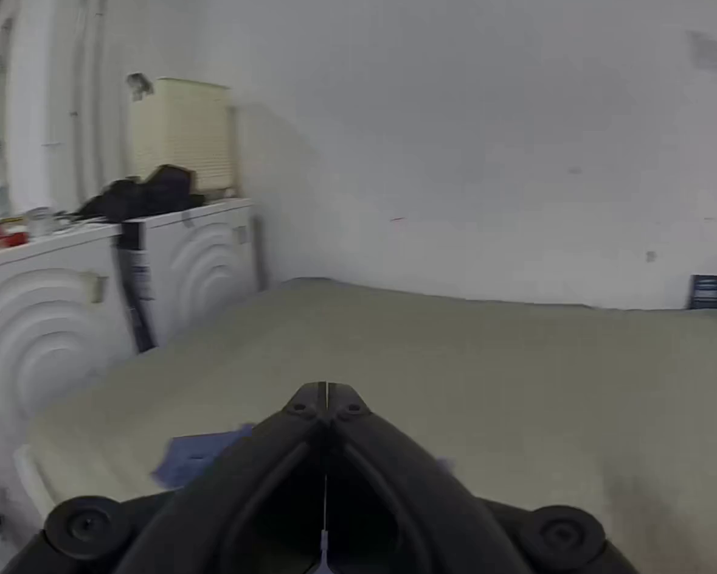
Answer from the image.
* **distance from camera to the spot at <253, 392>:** 0.676 m
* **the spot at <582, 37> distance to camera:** 0.815 m
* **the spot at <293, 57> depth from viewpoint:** 1.179 m
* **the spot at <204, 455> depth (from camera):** 0.494 m
